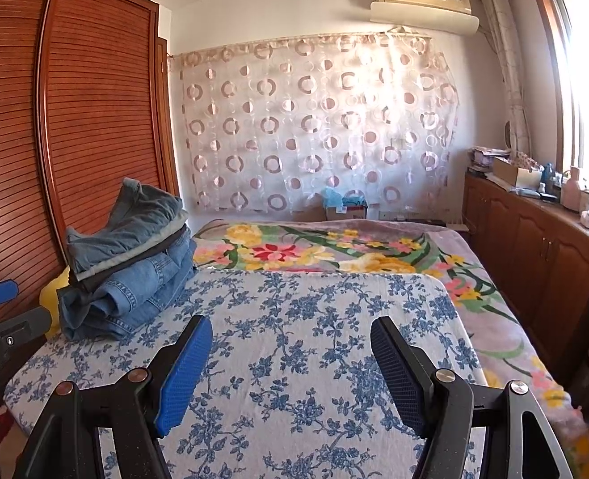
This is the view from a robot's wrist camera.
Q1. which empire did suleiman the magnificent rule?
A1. suleiman the magnificent ruled the ottoman empire.

Q2. Estimate the distance that separates the surface at (281, 405) and the surface at (467, 95). Answer in a sentence.
A2. The surface at (467, 95) lies at a distance from the surface at (281, 405) of about 2480 mm.

Q3. camera to the blanket located at (338, 248) distance pls
Answer in a sentence.
A3. Measured from the camera, the blanket located at (338, 248) is 1282 mm away.

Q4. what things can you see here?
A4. bed, folded clothes, curtains, wooden cabinets, air conditioner, gripper

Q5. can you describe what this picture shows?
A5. a two-fingered gripper reaches over a bed with floral covers in a bedroom, with a pile of folded clothes on the left and wooden furniture on both sides.

Q6. The red-brown slatted wardrobe located at (101, 114) or the curtain located at (316, 122): which one is farther away from the camera? Answer in a sentence.
A6. Of the red-brown slatted wardrobe located at (101, 114) and the curtain located at (316, 122), the one farther from the camera is the curtain.

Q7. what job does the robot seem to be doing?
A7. folding or stacking clothes

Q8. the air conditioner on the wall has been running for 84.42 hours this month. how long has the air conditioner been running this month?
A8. it has been running for 84.42 hours this month.

